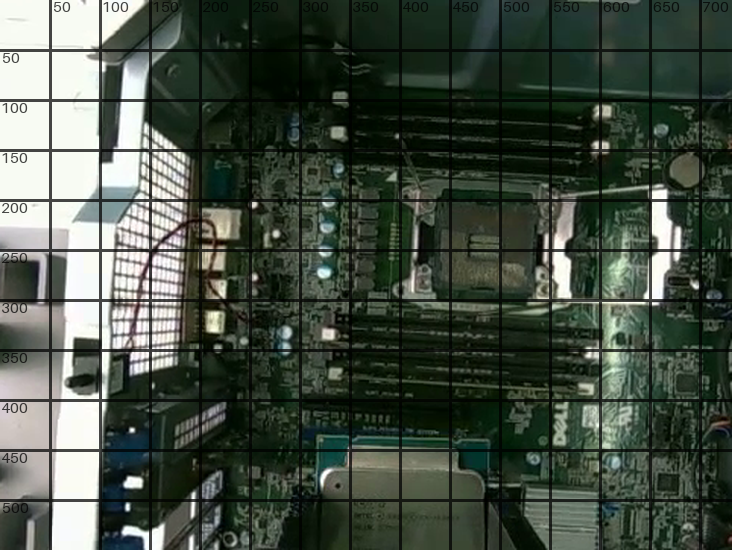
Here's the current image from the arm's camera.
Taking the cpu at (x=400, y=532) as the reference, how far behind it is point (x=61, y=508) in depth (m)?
0.051
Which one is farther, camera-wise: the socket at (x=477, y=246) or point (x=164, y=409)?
socket at (x=477, y=246)
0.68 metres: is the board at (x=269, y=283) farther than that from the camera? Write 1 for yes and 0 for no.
0
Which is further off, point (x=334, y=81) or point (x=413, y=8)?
point (x=334, y=81)
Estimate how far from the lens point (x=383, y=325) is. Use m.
0.351
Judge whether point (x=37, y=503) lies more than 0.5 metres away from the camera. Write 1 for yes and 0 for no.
0
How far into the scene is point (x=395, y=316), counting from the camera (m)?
0.350
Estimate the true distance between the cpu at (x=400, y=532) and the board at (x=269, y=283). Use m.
0.224
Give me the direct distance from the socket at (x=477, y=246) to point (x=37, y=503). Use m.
0.308
